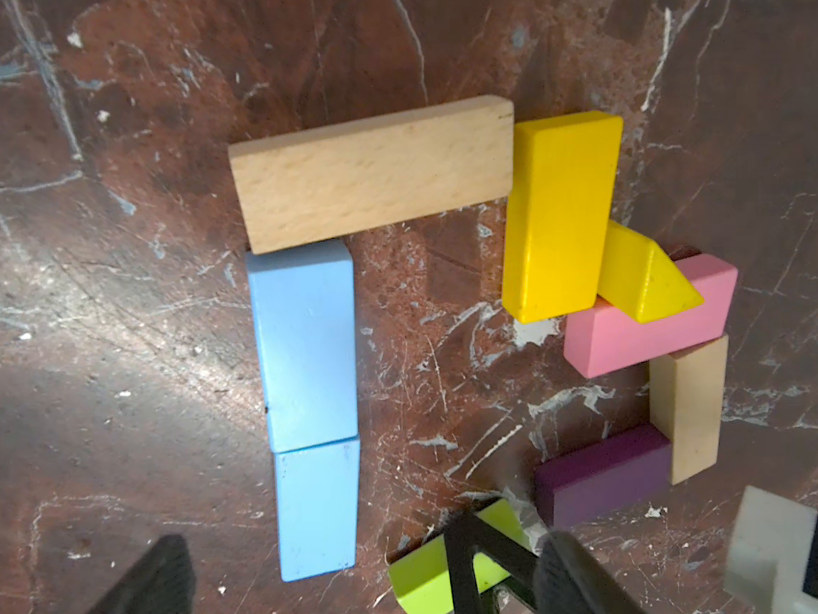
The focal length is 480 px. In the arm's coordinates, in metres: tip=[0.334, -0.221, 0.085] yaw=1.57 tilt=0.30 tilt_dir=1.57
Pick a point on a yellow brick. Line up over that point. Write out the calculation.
Yellow brick: pixel (566, 148)
Spot straight below the gripper: (308, 373)
Gap right in the picture ≈ 0.078 m
Gap up in the picture ≈ 0.058 m
Picture right, in the arm's axes = (cos(yaw), sin(yaw)) = (cos(1.57), sin(1.57)) = (0.001, 1.000)
Picture up, in the arm's axes = (-sin(yaw), cos(yaw)) = (-1.000, 0.001)
Move = gap right × picture right + gap up × picture up = 0.078 × (0.001, 1.000) + 0.058 × (-1.000, 0.001) = (-0.058, 0.078) m
New position = tip + move = (0.334, -0.221) + (-0.058, 0.078) = (0.276, -0.143) m
Length of the move = √((-0.058)² + 0.078²) = 0.097 m
Already lined up (within 0.02 m)? 0.097 ≥ 0.02, so no
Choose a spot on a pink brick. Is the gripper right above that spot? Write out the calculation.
Pink brick: pixel (609, 343)
Spot straight below the gripper: (308, 373)
Gap right in the picture ≈ 0.110 m
Gap up in the picture ≈ -0.010 m (measured parallel to the ground, though from here the point appears above the landing spot)
Picture right, in the arm's axes = (cos(yaw), sin(yaw)) = (cos(1.57), sin(1.57)) = (0.001, 1.000)
Picture up, in the arm's axes = (-sin(yaw), cos(yaw)) = (-1.000, 0.001)
Move = gap right × picture right + gap up × picture up = 0.110 × (0.001, 1.000) + (-0.010) × (-1.000, 0.001) = (0.010, 0.110) m
New position = tip + move = (0.334, -0.221) + (0.010, 0.110) = (0.344, -0.111) m
Length of the move = √(0.010² + 0.110²) = 0.110 m
Lined up (within 0.02 m)? 0.110 ≥ 0.02, so no
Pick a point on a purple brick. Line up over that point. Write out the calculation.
Purple brick: pixel (605, 477)
Spot straight below the gripper: (308, 373)
Gap right in the picture ≈ 0.128 m
Gap up in the picture ≈ -0.079 m
Picture right, in the arm's axes = (cos(yaw), sin(yaw)) = (cos(1.57), sin(1.57)) = (0.001, 1.000)
Picture up, in the arm's axes = (-sin(yaw), cos(yaw)) = (-1.000, 0.001)
Move = gap right × picture right + gap up × picture up = 0.128 × (0.001, 1.000) + (-0.079) × (-1.000, 0.001) = (0.079, 0.128) m
New position = tip + move = (0.334, -0.221) + (0.079, 0.128) = (0.413, -0.093) m
Length of the move = √(0.079² + 0.128²) = 0.150 m
Already lined up (within 0.02 m)? 0.150 ≥ 0.02, so no
